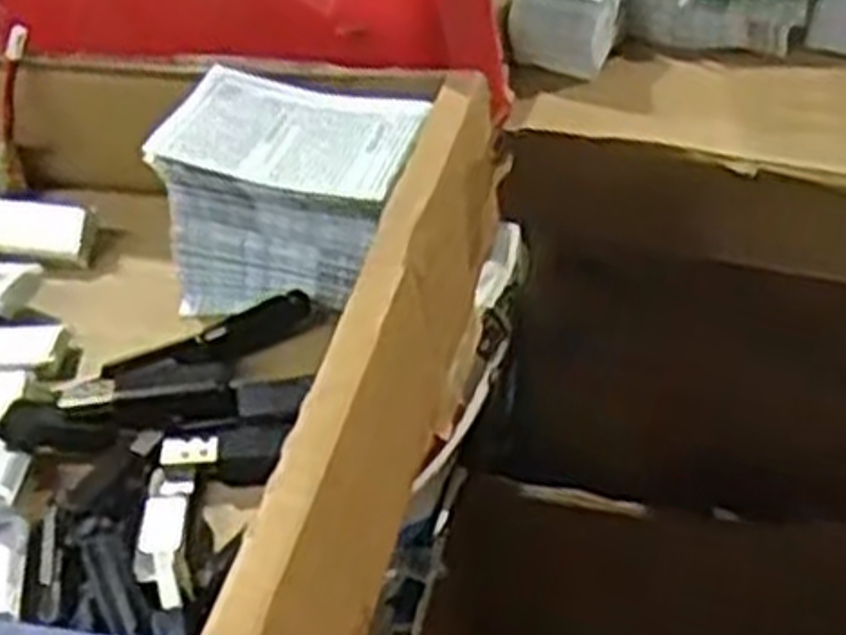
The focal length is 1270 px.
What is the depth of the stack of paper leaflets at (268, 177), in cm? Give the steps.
Edges: (142, 150), (413, 148)
Actual size: about 8.4 cm
Size in the image = sqrt((413 - 142)^2 + (150 - 148)^2) = 271 px
Depth = focal length * actual size / size in the image = 1270 * 8.4 / 271 = 39.4 cm
